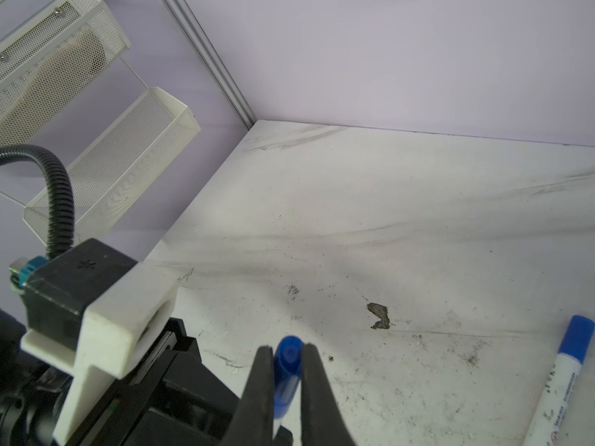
As for the cap at 286,370 and the point at 156,226, the farther away is the point at 156,226.
The distance between the lens and the point at 250,123 is 71.9 cm.
Looking at the point at 481,284 and the point at 34,212, what sits nearer the lens is the point at 481,284.
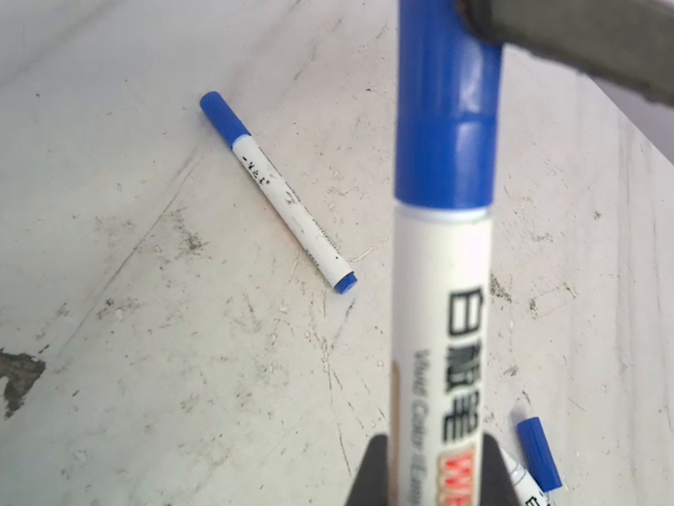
As for the pen at 441,330 and the point at 165,137, the farther away is the point at 165,137.
The distance between the lens and the blue cap at 445,58 is 5.4 cm.
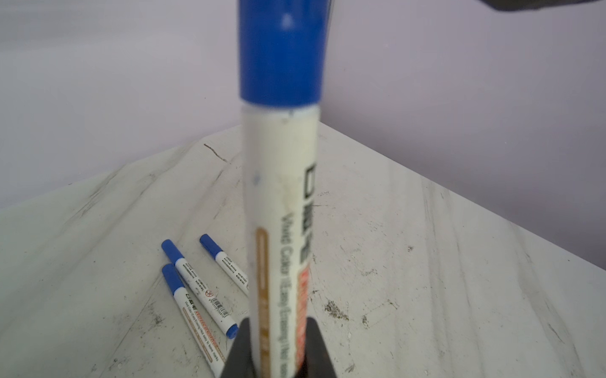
As for the point at 30,376 and the point at 505,268, the farther away is the point at 505,268.
The distance between the lens and the point at 48,113 is 34.1 cm.
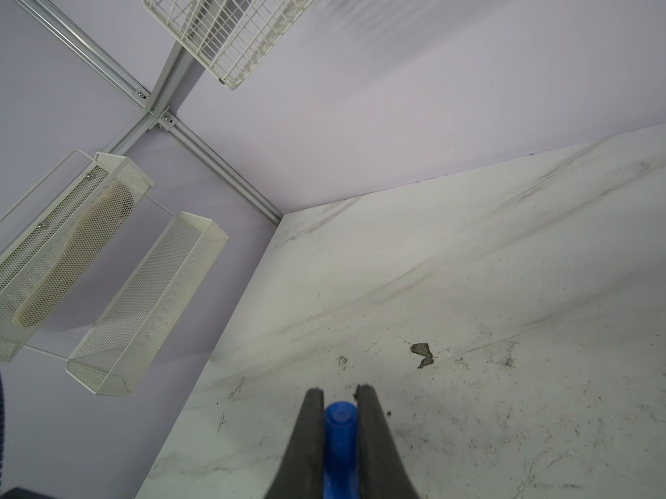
As for the blue cap at 339,436 and the point at 316,352, the farther away is the point at 316,352.
The distance between the lens and the point at 112,463 is 58.2 cm.
